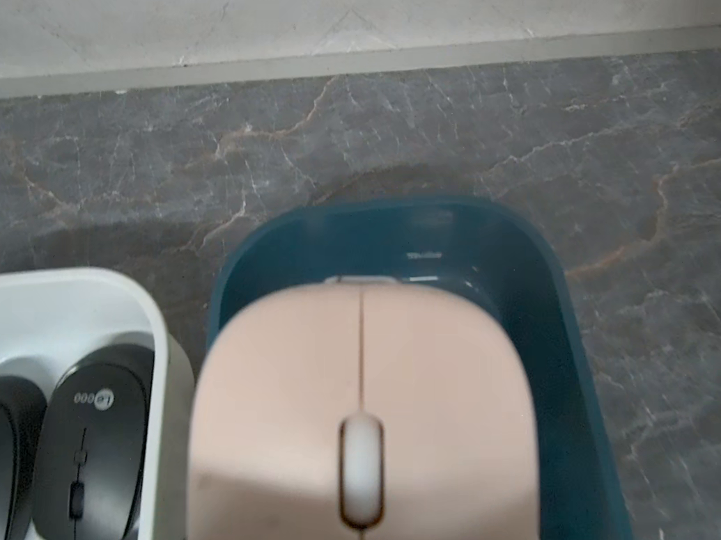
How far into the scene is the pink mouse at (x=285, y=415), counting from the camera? ~7.0 cm
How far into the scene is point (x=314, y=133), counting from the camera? ~33.7 cm
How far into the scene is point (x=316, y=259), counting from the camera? ~25.9 cm
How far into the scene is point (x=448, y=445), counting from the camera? ~6.9 cm
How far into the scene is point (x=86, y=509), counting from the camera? ~22.6 cm
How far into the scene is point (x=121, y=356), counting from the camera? ~25.4 cm
